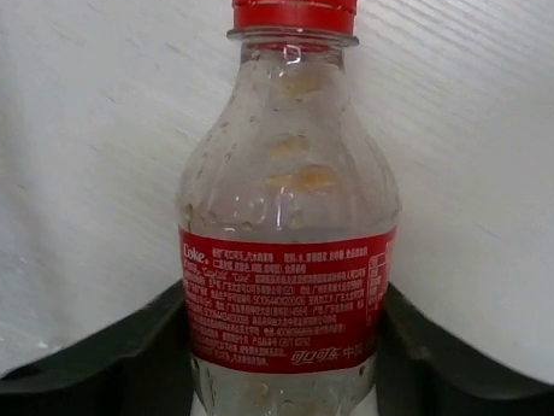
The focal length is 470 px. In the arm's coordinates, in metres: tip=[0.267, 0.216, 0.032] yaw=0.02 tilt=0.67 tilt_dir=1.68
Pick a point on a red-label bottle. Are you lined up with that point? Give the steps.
Red-label bottle: pixel (284, 245)
Going straight down, the gripper lands at: (288, 292)
Error right in the picture ≈ 0.003 m
Error up in the picture ≈ 0.025 m
Picture right, in the arm's axes = (cos(yaw), sin(yaw)) = (cos(0.02), sin(0.02)) = (1.000, 0.020)
Picture up, in the arm's axes = (-sin(yaw), cos(yaw)) = (-0.020, 1.000)
Move = error right × picture right + error up × picture up = 0.003 × (1.000, 0.020) + 0.025 × (-0.020, 1.000) = (0.003, 0.025) m
Target = tip + move = (0.267, 0.216) + (0.003, 0.025) = (0.270, 0.241) m
Distance to move = √(0.003² + 0.025²) = 0.025 m
Lined up (within 0.02 m)? 0.025 ≥ 0.02, so no
